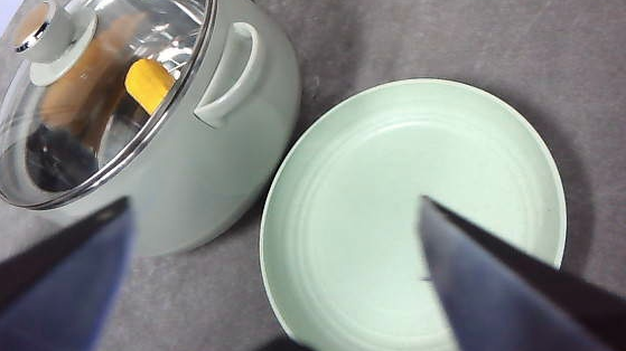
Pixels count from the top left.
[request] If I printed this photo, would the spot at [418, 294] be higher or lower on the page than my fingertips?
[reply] lower
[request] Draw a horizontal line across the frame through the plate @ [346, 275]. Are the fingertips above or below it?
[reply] above
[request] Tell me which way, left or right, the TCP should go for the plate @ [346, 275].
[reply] right
